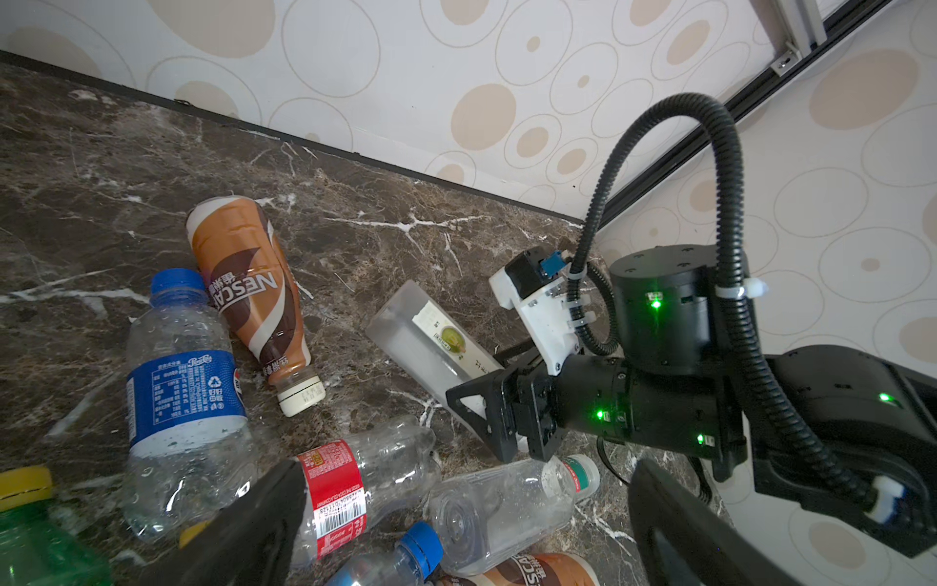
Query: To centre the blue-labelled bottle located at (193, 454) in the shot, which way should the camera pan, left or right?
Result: left
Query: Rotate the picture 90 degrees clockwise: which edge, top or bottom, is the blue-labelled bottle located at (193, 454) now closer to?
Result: top
